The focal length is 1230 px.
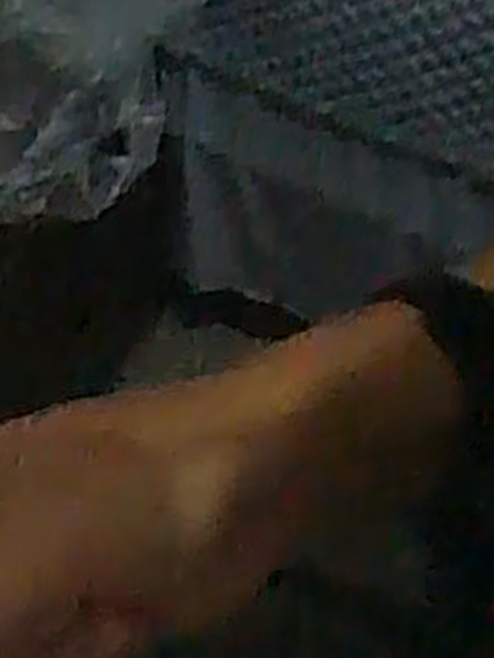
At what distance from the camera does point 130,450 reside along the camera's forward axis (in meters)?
0.287

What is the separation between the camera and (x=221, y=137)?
0.822m

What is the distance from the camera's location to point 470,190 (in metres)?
0.769

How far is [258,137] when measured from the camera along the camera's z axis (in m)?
0.821

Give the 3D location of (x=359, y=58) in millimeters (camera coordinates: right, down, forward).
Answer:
(70, -166, 769)

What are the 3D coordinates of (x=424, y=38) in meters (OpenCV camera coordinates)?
(0.105, -0.170, 0.736)

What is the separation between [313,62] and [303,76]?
0.012m

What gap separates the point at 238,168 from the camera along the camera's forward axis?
32.96 inches

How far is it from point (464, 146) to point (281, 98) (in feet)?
0.398

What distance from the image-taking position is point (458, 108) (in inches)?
29.68

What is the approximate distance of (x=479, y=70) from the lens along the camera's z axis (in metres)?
0.724

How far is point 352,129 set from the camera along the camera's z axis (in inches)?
31.88

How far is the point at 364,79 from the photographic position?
0.777 metres

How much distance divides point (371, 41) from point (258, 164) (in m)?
0.121

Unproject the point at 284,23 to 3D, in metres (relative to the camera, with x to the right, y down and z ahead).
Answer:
(0.023, -0.189, 0.775)

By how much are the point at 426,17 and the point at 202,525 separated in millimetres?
504
